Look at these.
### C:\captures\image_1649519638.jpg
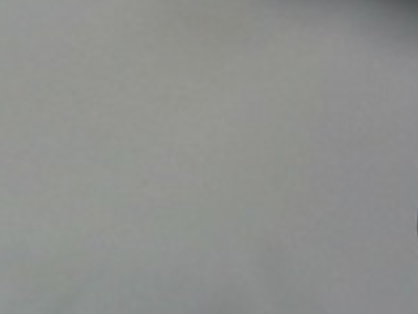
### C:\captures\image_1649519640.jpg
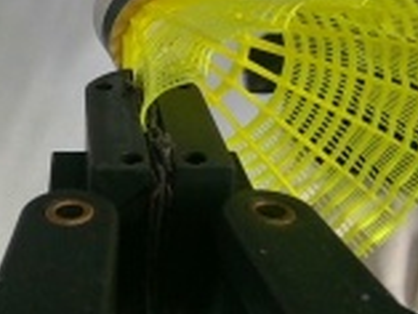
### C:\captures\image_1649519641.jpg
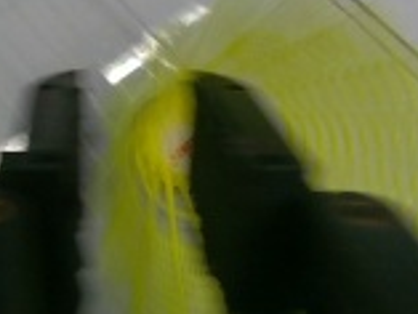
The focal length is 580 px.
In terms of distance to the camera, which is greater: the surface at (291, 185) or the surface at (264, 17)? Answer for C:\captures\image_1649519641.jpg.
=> surface at (264, 17)
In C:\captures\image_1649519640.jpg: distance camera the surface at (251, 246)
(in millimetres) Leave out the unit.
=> 72
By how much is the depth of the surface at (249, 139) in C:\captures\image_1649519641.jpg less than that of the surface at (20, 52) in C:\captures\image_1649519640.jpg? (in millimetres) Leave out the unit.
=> 137
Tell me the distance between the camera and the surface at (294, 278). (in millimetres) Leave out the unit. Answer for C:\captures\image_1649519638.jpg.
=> 201
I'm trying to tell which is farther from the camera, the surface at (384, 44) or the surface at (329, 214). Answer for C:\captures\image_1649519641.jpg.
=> surface at (384, 44)
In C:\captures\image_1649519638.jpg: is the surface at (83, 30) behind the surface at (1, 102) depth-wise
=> Yes
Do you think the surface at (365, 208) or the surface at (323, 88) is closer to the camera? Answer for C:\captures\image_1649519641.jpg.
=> surface at (365, 208)
